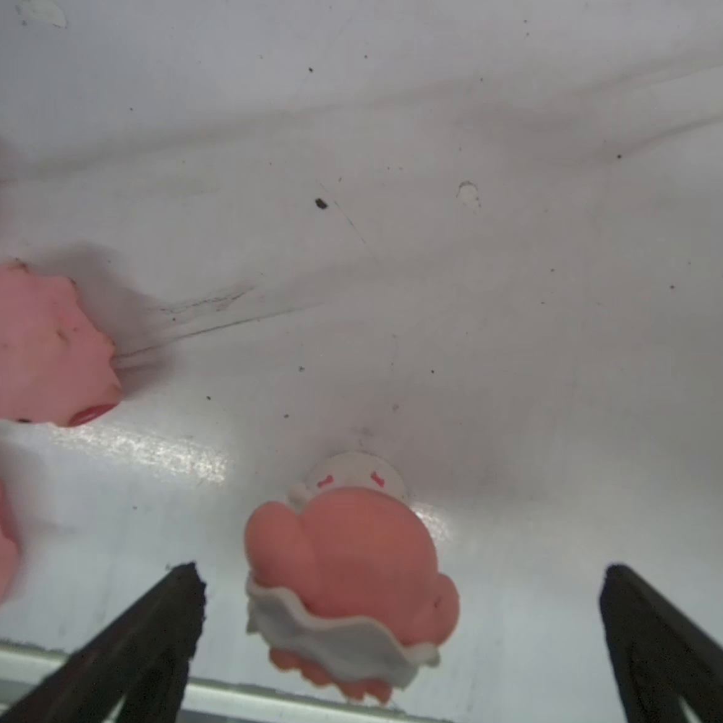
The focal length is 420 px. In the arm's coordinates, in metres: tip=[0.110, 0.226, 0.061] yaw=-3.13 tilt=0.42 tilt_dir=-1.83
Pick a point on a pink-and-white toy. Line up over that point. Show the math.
Pink-and-white toy: at (354, 564)
Spot straight below the gripper: (394, 588)
Offset right in the image ~ -0.009 m
Offset up in the image ~ 0.004 m
Image right, in the arm's axes = (cos(yaw), sin(yaw)) = (cos(-3.13), sin(-3.13)) = (-1.000, -0.012)
Image up, in the arm's axes = (-sin(yaw), cos(yaw)) = (0.012, -1.000)
Move = offset right * image right + offset up * image up = -0.009 * (-1.000, -0.012) + 0.004 * (0.012, -1.000) = (0.009, -0.004) m
Target = tip + move = (0.110, 0.226) + (0.009, -0.004) = (0.119, 0.222) m
Distance to move = sqrt(0.009**2 + (-0.004)**2) = 0.010 m
Lined up before the move (within 0.02 m)? 0.010 < 0.02, so yes
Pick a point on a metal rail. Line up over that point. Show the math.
Metal rail: at (270, 701)
Spot straight below the gripper: (394, 588)
Offset right in the image ~ -0.038 m
Offset up in the image ~ -0.069 m
Image right, in the arm's axes = (cos(yaw), sin(yaw)) = (cos(-3.13), sin(-3.13)) = (-1.000, -0.012)
Image up, in the arm's axes = (-sin(yaw), cos(yaw)) = (0.012, -1.000)
Move = offset right * image right + offset up * image up = -0.038 * (-1.000, -0.012) + (-0.069) * (0.012, -1.000) = (0.037, 0.069) m
Target = tip + move = (0.110, 0.226) + (0.037, 0.069) = (0.147, 0.295) m
Distance to move = sqrt(0.037**2 + 0.069**2) = 0.078 m
Lined up before the move (within 0.02 m)? 0.078 >= 0.02, so no
